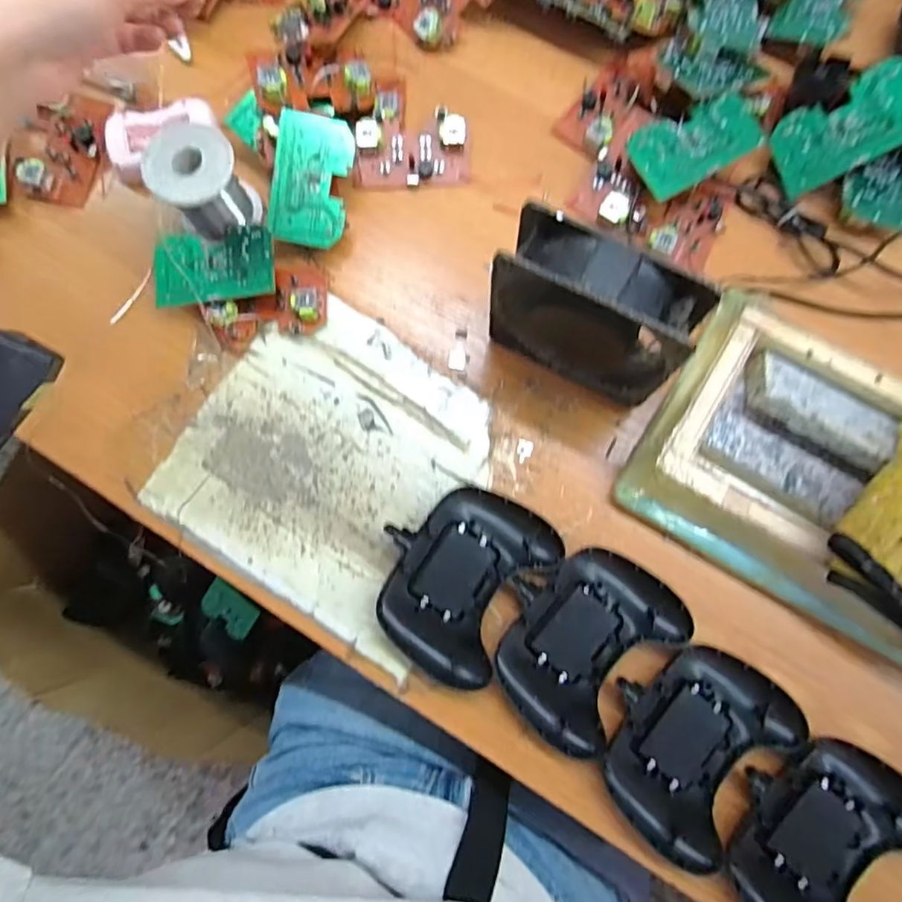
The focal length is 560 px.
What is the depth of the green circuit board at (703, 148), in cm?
41.3
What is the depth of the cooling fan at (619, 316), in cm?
35.8
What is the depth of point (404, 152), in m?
0.430
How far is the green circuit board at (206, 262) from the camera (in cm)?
41.5
